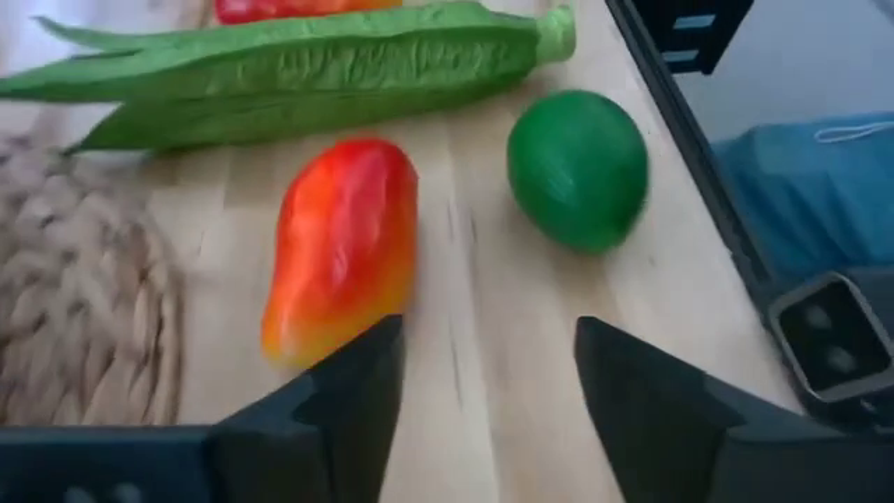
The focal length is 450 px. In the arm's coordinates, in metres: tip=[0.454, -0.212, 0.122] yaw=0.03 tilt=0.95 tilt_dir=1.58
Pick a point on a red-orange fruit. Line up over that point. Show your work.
Red-orange fruit: pixel (342, 243)
Spot straight below the gripper: (468, 437)
Offset right in the image ~ -0.052 m
Offset up in the image ~ 0.061 m
Image right, in the arm's axes = (cos(yaw), sin(yaw)) = (cos(0.03), sin(0.03)) = (1.000, 0.030)
Image up, in the arm's axes = (-sin(yaw), cos(yaw)) = (-0.030, 1.000)
Move = offset right * image right + offset up * image up = -0.052 * (1.000, 0.030) + 0.061 * (-0.030, 1.000) = (-0.054, 0.059) m
New position = tip + move = (0.454, -0.212) + (-0.054, 0.059) = (0.400, -0.153) m
Length of the move = sqrt((-0.054)**2 + 0.059**2) = 0.080 m
Lined up before moving (within 0.02 m)? 0.080 >= 0.02, so no
